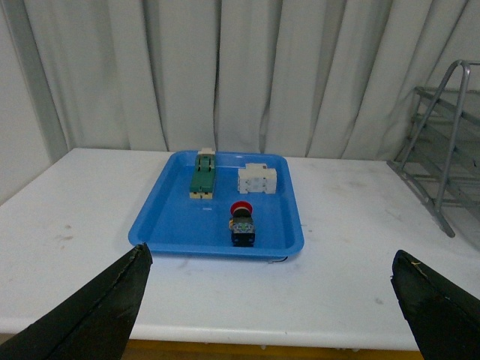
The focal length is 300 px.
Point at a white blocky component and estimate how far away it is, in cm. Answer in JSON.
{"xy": [257, 178], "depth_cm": 59.1}
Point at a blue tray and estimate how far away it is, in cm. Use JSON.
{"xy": [178, 224], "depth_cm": 51.6}
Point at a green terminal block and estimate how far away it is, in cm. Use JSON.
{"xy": [204, 175], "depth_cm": 59.9}
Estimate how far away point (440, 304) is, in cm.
7.8
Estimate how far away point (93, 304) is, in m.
0.070
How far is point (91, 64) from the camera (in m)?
0.626
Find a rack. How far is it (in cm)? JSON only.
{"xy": [447, 185], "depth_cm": 54.6}
